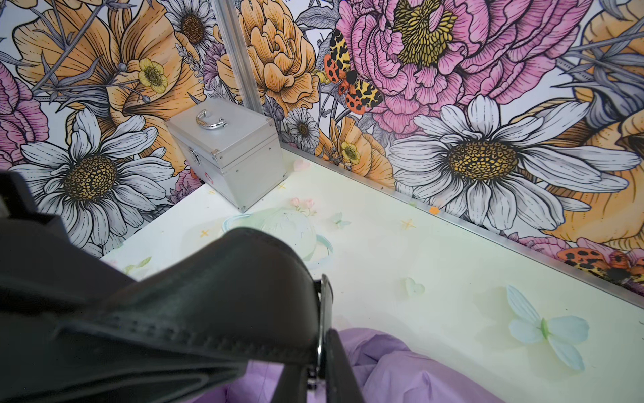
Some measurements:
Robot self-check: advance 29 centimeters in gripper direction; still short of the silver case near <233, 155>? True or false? True.
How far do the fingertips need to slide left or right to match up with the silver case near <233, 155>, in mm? Left: 176 millimeters.
